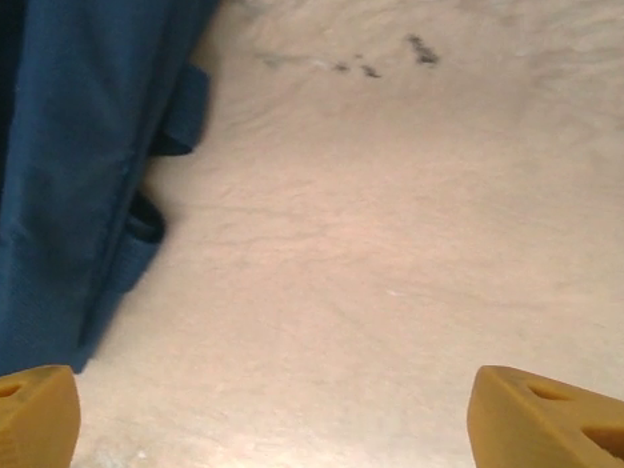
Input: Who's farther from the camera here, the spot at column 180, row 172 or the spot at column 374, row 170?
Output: The spot at column 180, row 172
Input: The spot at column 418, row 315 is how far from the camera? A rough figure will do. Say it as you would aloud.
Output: Six inches
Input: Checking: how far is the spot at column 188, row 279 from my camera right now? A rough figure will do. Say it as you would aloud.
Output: Seven inches
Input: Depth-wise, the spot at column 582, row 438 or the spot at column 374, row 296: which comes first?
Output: The spot at column 582, row 438
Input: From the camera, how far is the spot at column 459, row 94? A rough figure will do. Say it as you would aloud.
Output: Six inches
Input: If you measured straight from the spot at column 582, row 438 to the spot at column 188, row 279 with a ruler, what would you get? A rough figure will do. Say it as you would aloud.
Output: Six inches
